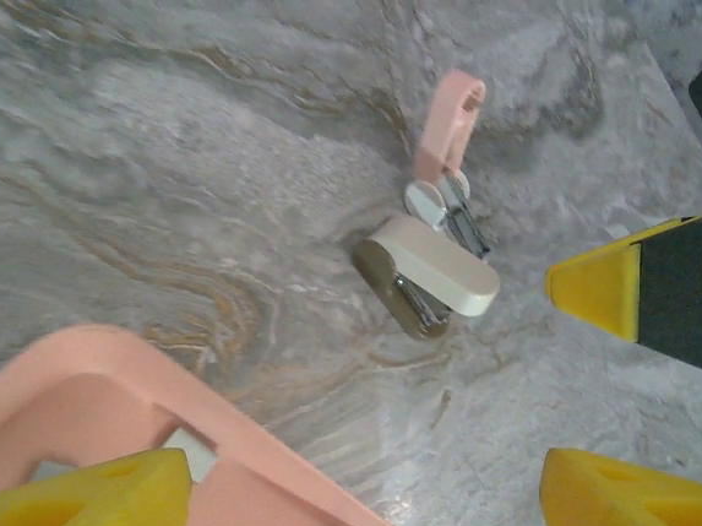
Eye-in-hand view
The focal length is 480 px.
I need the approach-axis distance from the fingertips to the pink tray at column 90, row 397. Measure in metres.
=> 0.069
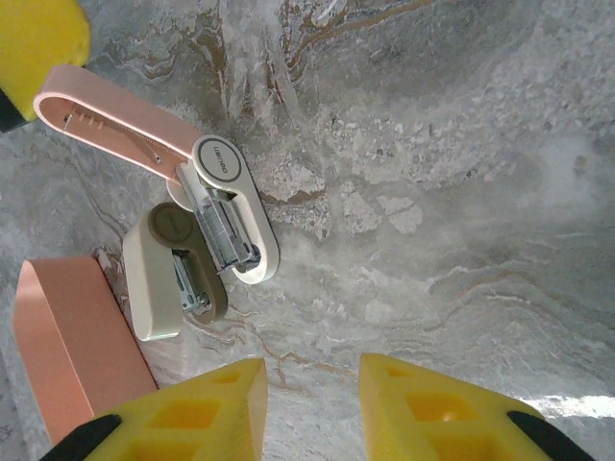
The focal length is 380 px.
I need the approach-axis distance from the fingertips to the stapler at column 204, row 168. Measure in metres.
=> 0.079
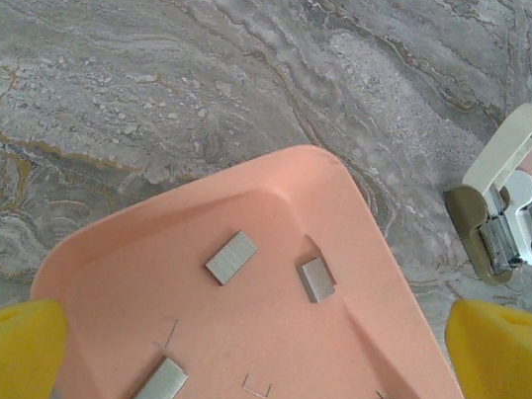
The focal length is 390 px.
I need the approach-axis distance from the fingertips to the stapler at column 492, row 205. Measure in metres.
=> 0.140
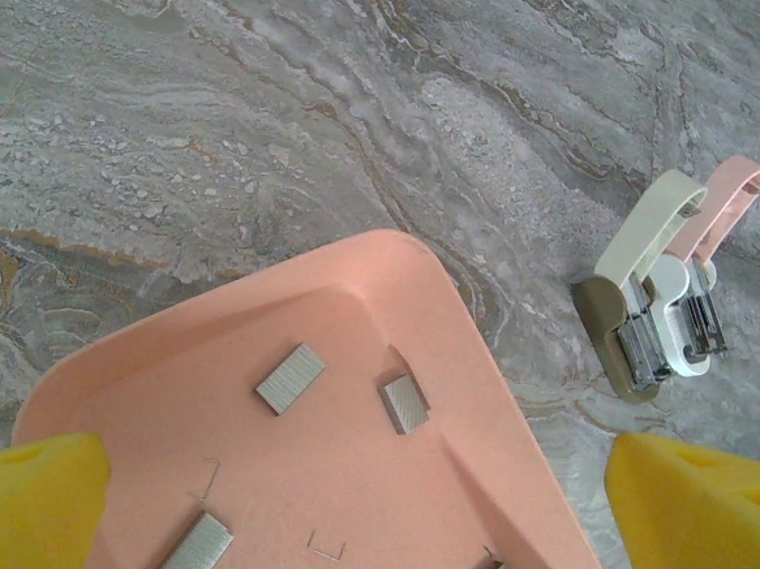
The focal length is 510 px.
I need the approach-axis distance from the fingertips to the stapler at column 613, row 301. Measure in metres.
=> 0.142
